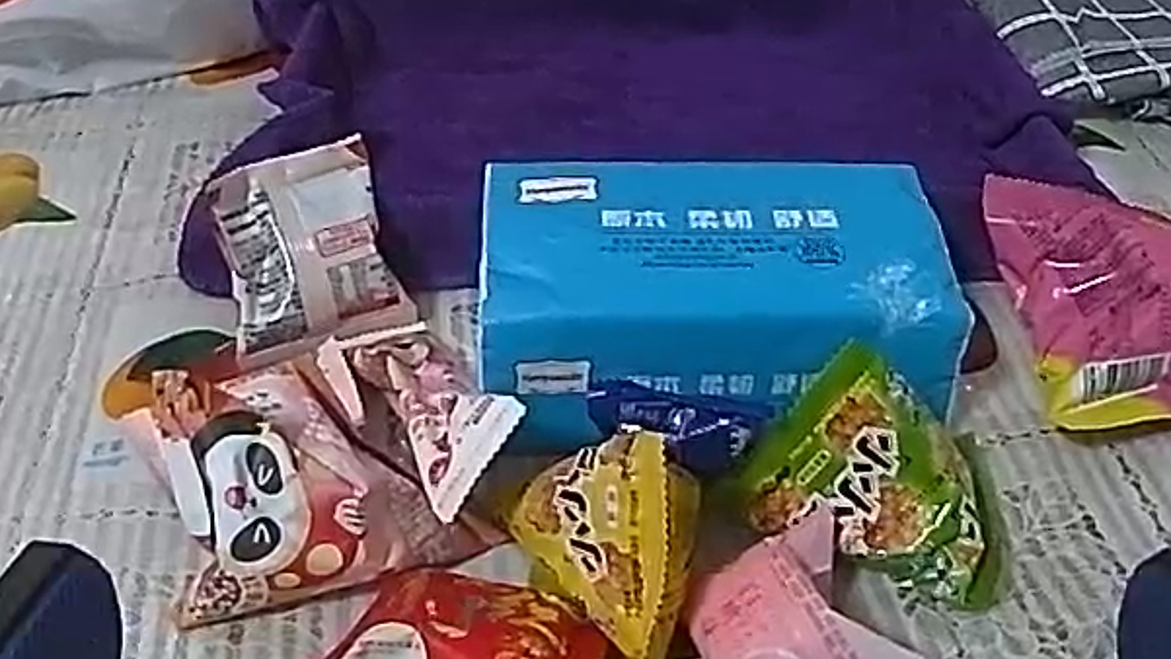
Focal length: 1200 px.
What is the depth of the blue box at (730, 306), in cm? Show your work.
True size ~ 15.3 cm
Opposite edges: (480, 306), (967, 306)
Apparent size = 967 - 480 = 487 px
Distance from the camera = focal length * true size / apparent size = 1200 * 15.3 / 487 = 37.7 cm
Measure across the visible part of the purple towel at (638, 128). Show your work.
True size ~ 35.0 cm
Opposite edges: (251, 135), (1066, 121)
Apparent size = sqrt((1066 - 251)**2 + (135 - 121)**2) = 815 px
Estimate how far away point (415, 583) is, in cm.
31.5
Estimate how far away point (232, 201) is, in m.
0.41
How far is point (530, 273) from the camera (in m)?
0.37
